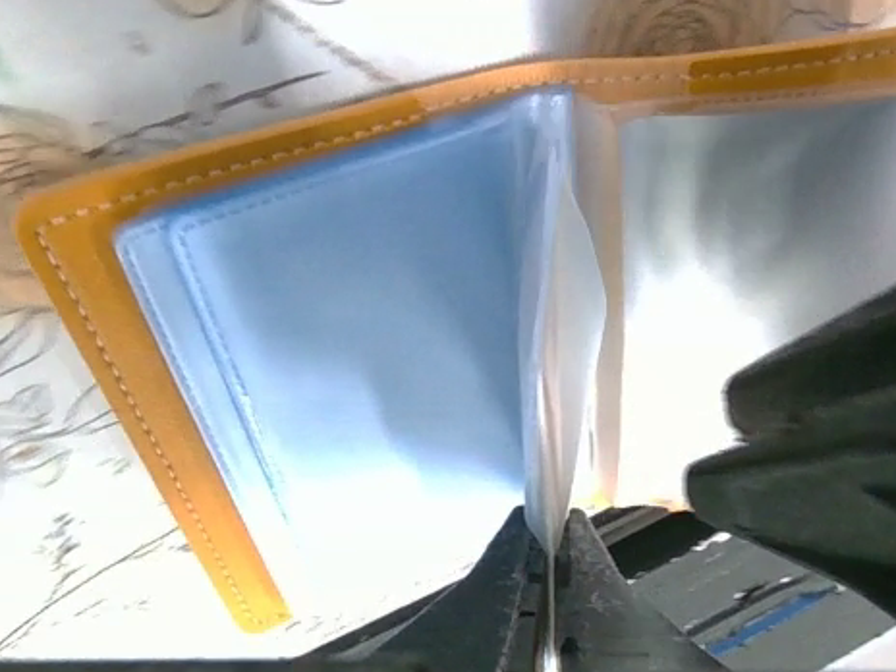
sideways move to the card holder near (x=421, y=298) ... left: 0.8 in
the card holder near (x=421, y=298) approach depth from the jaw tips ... 1.0 in
